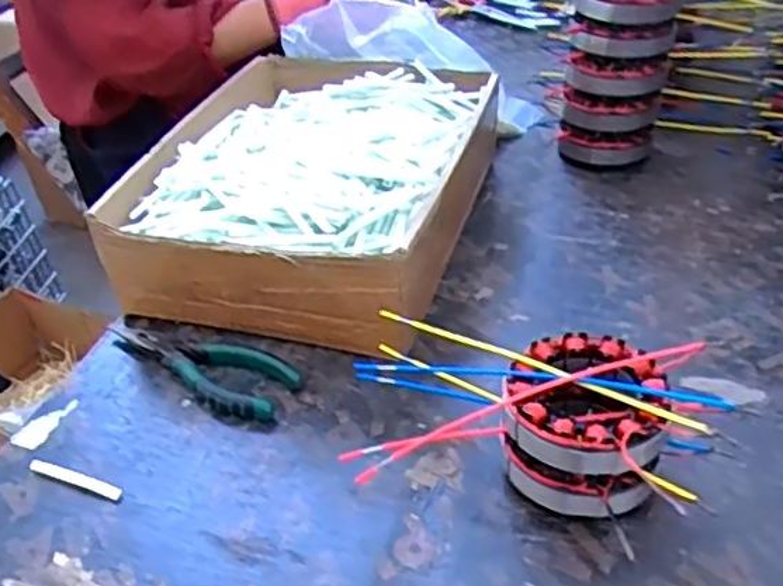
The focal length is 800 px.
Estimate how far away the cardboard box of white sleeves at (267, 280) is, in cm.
67.2
